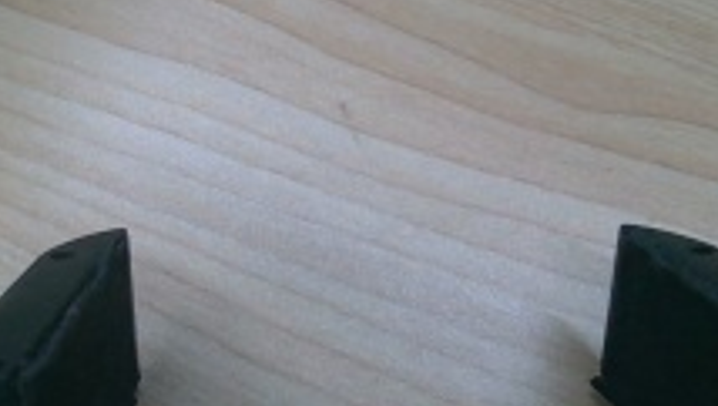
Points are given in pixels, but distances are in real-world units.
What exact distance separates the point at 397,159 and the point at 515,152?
20 millimetres

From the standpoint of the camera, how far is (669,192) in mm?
124

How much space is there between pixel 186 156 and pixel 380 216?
0.114 ft

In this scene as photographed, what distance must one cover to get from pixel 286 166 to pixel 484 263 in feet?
0.12

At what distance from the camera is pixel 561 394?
4.14 inches

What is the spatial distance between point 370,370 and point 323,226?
2.5 cm

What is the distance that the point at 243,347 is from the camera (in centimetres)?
10.6

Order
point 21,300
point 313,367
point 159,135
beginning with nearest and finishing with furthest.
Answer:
1. point 21,300
2. point 313,367
3. point 159,135

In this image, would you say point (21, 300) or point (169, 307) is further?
point (169, 307)

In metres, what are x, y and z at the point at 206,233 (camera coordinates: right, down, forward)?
(-0.025, 0.005, 0.116)

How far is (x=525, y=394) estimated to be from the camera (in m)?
0.10

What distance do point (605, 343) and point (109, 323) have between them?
0.218ft

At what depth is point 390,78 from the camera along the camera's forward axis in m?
0.13

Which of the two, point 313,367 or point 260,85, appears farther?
point 260,85

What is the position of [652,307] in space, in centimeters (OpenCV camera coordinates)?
(3.2, 1.2, 8.2)

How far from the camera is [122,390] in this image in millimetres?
85

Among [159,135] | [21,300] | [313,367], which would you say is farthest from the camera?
[159,135]

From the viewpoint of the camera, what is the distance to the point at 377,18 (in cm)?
14.2

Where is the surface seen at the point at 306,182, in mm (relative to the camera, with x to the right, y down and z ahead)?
(-9, -3, 121)

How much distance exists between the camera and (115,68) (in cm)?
13.2

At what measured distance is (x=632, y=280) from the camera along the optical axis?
86 mm

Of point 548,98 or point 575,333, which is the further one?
point 548,98

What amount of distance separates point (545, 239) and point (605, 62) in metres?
0.04
